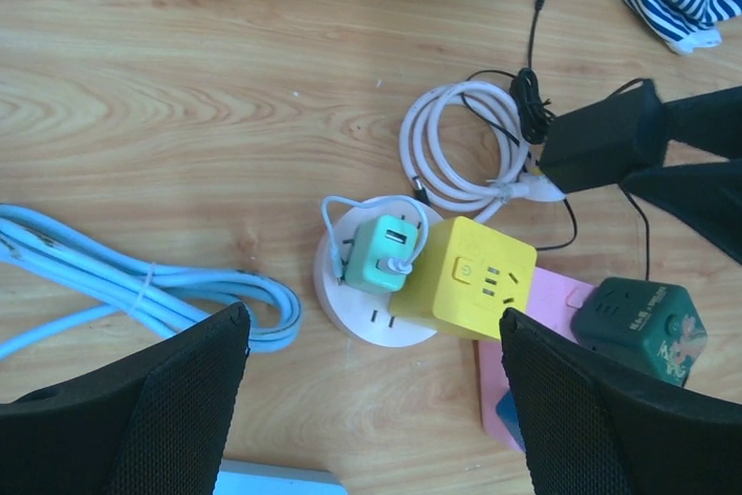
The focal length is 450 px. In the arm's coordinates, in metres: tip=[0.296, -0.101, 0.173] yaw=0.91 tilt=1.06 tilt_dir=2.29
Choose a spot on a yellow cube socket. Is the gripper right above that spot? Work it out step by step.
Yellow cube socket: pixel (468, 280)
Where the gripper would land: (299, 317)
Offset right in the image ≈ 0.080 m
Offset up in the image ≈ 0.021 m
Image right, in the arm's axes = (cos(yaw), sin(yaw)) = (cos(0.91), sin(0.91)) = (0.614, 0.790)
Image up, in the arm's axes = (-sin(yaw), cos(yaw)) = (-0.790, 0.614)
Move = offset right × image right + offset up × image up = 0.080 × (0.614, 0.790) + 0.021 × (-0.790, 0.614) = (0.033, 0.076) m
Goal = tip + move = (0.296, -0.101) + (0.033, 0.076) = (0.329, -0.025) m
Distance to move = √(0.033² + 0.076²) = 0.083 m
Lined up (within 0.02 m)? 0.083 ≥ 0.02, so no
